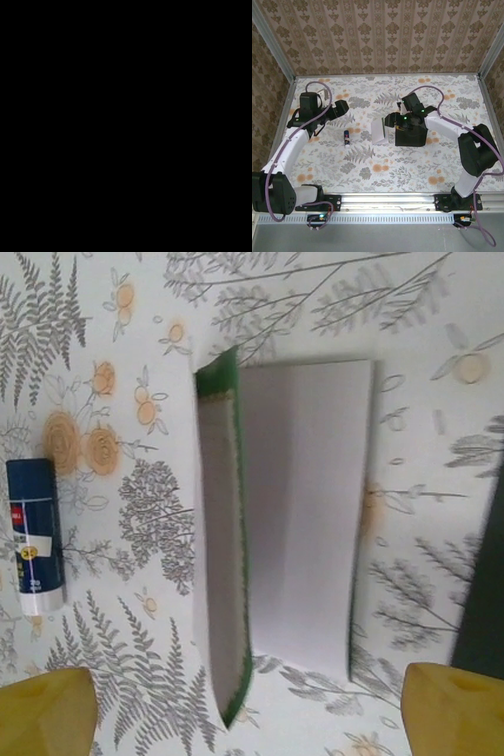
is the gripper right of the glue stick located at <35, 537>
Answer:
Yes.
